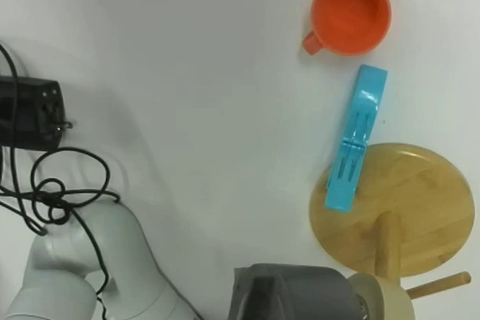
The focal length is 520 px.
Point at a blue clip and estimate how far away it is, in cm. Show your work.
Location: (372, 75)
Edges: (335, 209), (374, 67)
Span in the image = sqrt((374 - 335)**2 + (209 - 67)**2) = 147 px
Real span ~ 12.3 cm
Depth = focal length * real span / span in the image = 520 * 12.3 / 147 = 43.5 cm
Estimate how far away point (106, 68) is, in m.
0.474
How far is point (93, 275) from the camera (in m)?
0.561
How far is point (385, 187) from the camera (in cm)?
49.5
